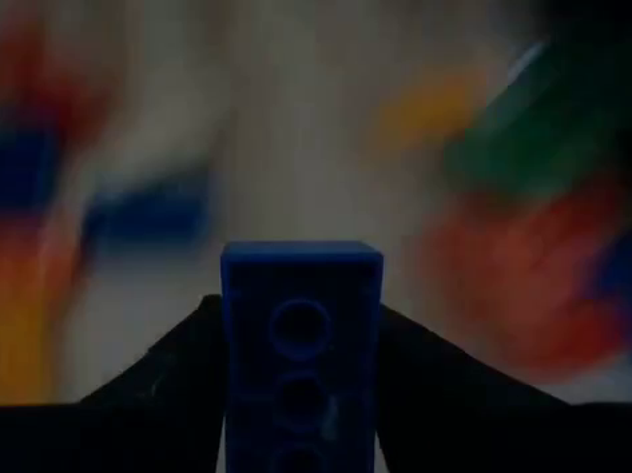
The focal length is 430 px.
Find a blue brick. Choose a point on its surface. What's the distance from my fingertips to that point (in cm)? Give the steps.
Where the fingertips would meet: pixel (297, 314), depth: about 10.9 cm
Blue brick: pixel (299, 286), depth: about 8.4 cm
Forward = object depth - fingertip depth = 8.4 - 10.9 = -2.5 cm
Right of the fingertips: about -0.2 cm
Down from the fingertips: about -1.0 cm
Total distance = sqrt(forward^2 + right^2 + down^2) = sqrt((-2.5)^2 + (-0.2)^2 + (-1.0)^2) = 2.7 cm
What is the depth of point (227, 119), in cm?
27.6
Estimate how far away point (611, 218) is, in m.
0.25
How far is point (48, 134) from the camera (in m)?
0.26
